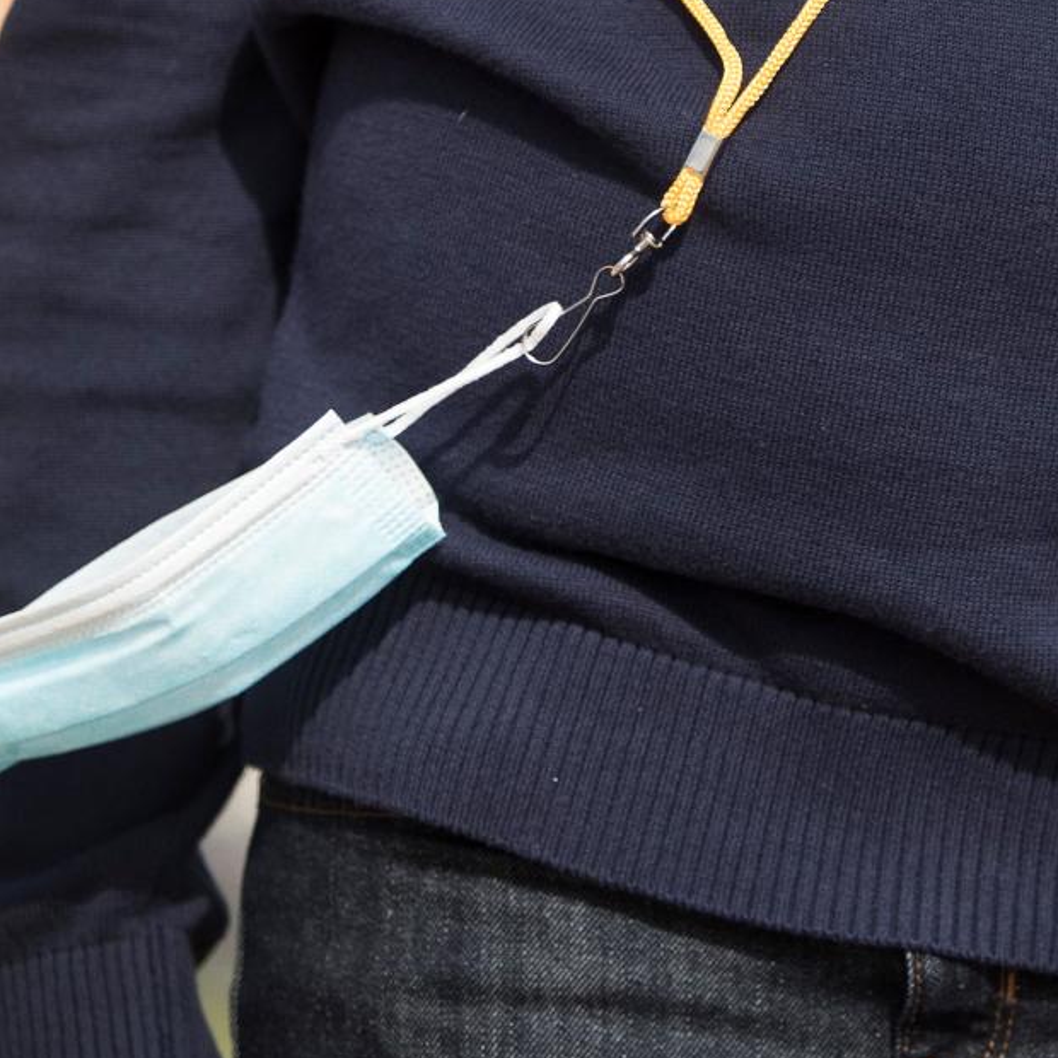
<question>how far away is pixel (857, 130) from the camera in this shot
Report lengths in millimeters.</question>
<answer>1113mm</answer>
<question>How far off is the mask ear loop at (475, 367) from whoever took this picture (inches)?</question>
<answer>45in</answer>
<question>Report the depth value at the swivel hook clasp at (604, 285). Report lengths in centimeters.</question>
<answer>114cm</answer>
